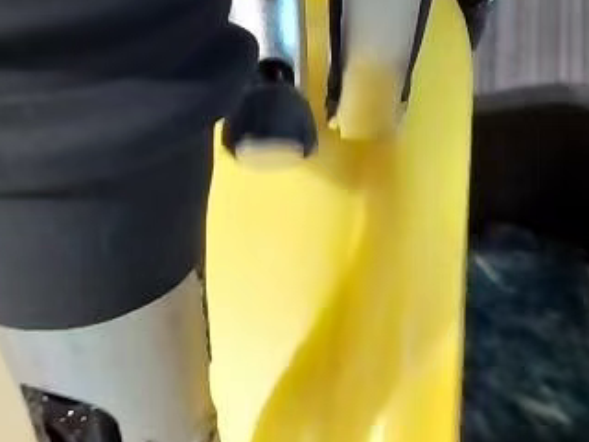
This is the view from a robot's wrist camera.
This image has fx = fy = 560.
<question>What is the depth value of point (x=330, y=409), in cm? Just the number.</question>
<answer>12.3</answer>
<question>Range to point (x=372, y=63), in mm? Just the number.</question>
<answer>107</answer>
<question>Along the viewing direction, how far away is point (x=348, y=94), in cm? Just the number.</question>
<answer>11.5</answer>
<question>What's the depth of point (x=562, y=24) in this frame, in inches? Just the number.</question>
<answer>25.5</answer>
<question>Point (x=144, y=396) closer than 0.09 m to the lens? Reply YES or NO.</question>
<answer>YES</answer>
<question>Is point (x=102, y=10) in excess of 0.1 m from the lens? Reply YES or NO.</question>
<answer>NO</answer>
